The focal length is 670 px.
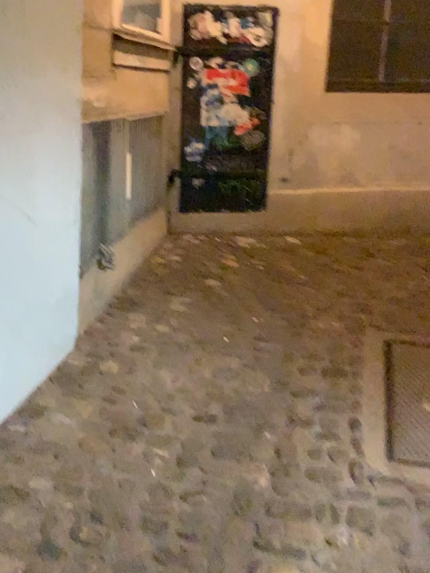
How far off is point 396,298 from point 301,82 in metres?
1.51

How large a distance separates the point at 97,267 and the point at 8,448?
978mm

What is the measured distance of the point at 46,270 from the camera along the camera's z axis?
2367mm

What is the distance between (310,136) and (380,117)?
48 centimetres

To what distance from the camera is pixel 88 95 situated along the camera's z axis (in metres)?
2.55

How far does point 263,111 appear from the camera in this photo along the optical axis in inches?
163

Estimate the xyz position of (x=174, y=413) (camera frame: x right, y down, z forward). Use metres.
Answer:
(-0.14, 0.44, 2.40)

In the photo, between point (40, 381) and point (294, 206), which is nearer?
point (40, 381)

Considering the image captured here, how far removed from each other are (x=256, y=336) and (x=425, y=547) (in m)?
1.32

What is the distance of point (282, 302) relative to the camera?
136 inches

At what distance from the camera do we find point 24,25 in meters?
1.98

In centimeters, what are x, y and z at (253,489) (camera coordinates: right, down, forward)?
(11, 60, 205)

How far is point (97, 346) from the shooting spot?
2800 millimetres

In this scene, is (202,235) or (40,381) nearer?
(40,381)

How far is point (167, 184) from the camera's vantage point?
13.2 feet

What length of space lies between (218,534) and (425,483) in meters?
0.66

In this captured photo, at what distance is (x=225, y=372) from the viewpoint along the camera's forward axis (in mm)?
2717

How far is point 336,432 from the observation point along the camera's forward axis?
2.34 m

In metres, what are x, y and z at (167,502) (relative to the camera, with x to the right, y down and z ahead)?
(-0.14, 0.61, 1.97)

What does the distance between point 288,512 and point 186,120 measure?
2692 millimetres
